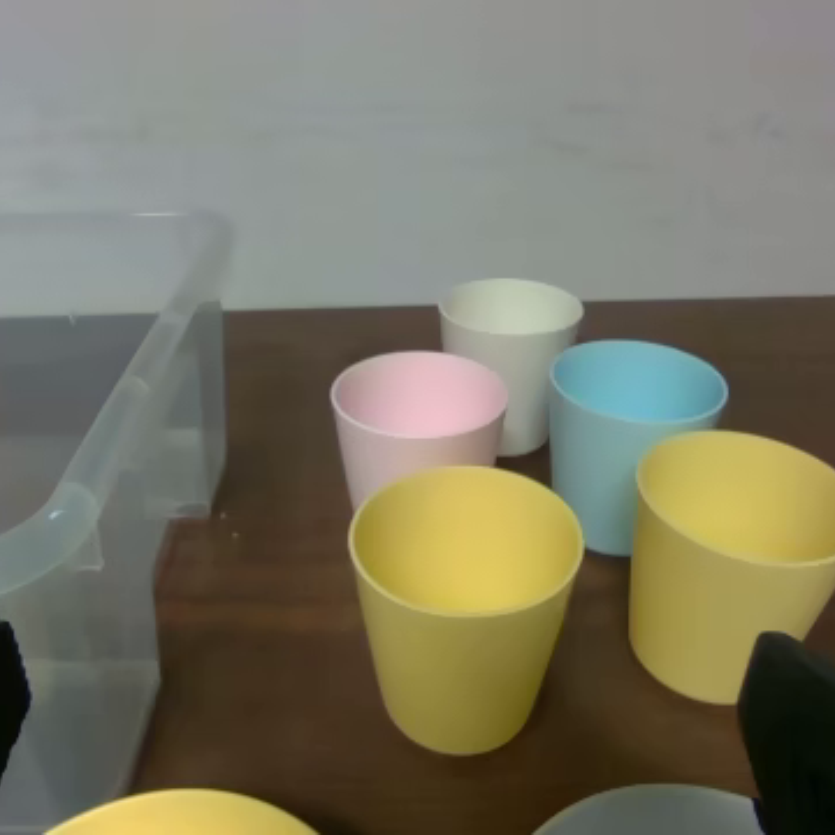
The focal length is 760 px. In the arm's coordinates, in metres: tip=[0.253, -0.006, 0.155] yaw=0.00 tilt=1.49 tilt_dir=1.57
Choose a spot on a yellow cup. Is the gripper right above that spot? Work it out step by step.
Yellow cup: at (462, 536)
Where the gripper would land: below the image
Error right in the image ≈ 0.027 m
Error up in the image ≈ 0.159 m
Image right, in the arm's axes = (cos(yaw), sin(yaw)) = (cos(0.00), sin(0.00)) = (1.000, 0.000)
Image up, in the arm's axes = (-sin(yaw), cos(yaw)) = (0.000, 1.000)
Move = error right * image right + error up * image up = 0.027 * (1.000, 0.000) + 0.159 * (0.000, 1.000) = (0.027, 0.159) m
Goal = tip + move = (0.253, -0.006) + (0.027, 0.159) = (0.280, 0.153) m
Distance to move = sqrt(0.027^2 + 0.159^2) = 0.161 m
Lined up (within 0.02 m)? 0.161 >= 0.02, so no
